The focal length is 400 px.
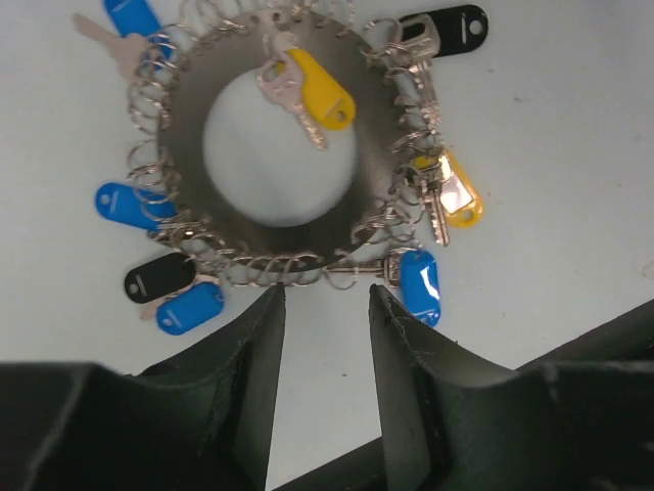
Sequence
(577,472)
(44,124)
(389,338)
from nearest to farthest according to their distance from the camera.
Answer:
(577,472)
(389,338)
(44,124)

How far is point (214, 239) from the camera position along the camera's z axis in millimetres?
236

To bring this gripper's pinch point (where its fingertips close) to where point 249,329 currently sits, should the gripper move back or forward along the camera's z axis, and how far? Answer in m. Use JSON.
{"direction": "back", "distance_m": 0.049}

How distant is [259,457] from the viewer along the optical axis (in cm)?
9.6

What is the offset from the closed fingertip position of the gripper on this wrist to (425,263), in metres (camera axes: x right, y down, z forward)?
(0.055, -0.009, 0.075)

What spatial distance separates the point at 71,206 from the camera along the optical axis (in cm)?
23.9

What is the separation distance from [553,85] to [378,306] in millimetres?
164

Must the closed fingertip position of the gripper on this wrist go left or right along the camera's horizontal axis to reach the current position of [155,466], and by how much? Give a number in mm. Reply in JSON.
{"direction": "left", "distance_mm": 20}

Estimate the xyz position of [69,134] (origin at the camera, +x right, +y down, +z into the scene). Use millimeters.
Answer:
(-152, -66, 230)

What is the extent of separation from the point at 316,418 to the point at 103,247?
0.172 meters

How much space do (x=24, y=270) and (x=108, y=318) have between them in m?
0.061

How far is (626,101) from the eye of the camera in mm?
204

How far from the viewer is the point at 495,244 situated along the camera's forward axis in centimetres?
22.6

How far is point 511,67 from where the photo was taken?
0.205 metres

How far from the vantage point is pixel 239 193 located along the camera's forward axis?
9.06 inches

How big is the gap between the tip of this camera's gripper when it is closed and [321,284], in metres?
0.089

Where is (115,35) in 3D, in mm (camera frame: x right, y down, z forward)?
(-117, -117, 216)

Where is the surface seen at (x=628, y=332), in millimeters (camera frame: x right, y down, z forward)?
(177, 50, 234)

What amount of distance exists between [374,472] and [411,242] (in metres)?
0.160

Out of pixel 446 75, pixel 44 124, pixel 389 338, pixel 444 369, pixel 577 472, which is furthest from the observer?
pixel 44 124

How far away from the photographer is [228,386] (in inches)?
2.68

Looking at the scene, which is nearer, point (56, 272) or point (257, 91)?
point (257, 91)

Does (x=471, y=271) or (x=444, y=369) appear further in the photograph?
(x=471, y=271)

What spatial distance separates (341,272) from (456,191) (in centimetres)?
7.9

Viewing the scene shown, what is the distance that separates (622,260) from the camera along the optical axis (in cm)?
22.3

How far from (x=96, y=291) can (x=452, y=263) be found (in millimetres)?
220

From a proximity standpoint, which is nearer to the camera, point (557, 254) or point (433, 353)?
point (433, 353)
